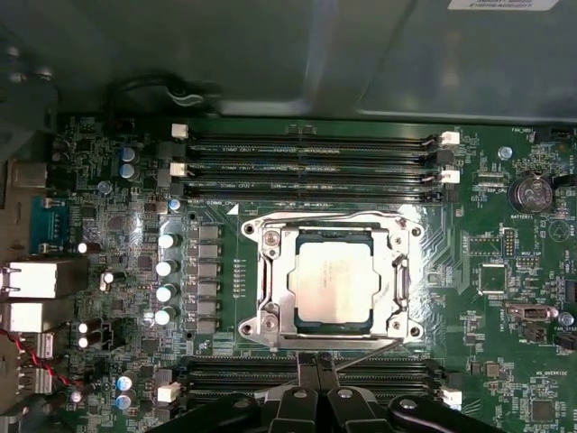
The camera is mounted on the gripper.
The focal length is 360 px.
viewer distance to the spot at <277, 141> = 19.8 centimetres
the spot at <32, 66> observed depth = 14.2 centimetres
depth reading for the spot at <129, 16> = 11.7 centimetres
